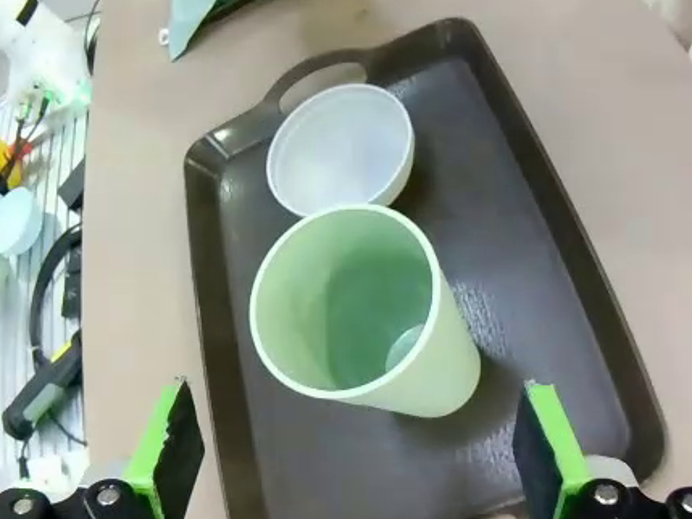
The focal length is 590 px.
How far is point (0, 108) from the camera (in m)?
1.10
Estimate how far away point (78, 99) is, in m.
0.94
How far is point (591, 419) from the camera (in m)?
0.33
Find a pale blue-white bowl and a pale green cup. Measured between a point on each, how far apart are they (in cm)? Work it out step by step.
Pale blue-white bowl: pixel (344, 152), depth ~ 46.8 cm
Pale green cup: pixel (360, 313), depth ~ 34.4 cm
Offset in the image plane ~ 11.3 cm
Depth offset = 46.8 - 34.4 = 12.4 cm
Straight-line distance = sqrt(offset in the image plane**2 + depth offset**2) = sqrt(11.3**2 + 12.4**2) = 16.8 cm
